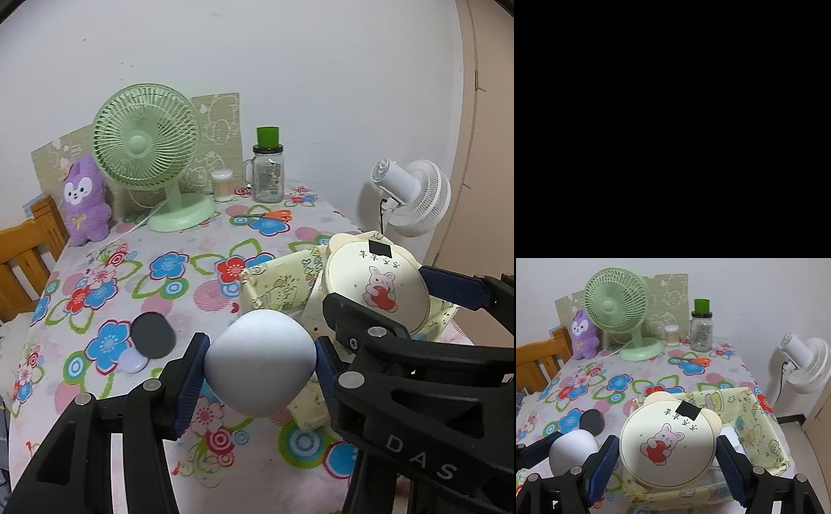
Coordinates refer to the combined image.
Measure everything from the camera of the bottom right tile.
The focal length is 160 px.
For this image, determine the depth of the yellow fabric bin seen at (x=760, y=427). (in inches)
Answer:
8.1 inches
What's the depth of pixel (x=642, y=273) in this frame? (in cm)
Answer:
50.2 centimeters
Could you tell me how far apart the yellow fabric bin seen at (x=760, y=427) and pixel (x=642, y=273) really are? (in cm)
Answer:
62.5 centimeters
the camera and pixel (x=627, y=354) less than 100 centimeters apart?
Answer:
Yep
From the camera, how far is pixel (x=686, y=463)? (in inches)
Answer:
4.0 inches
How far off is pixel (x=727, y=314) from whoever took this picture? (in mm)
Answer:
609 millimeters
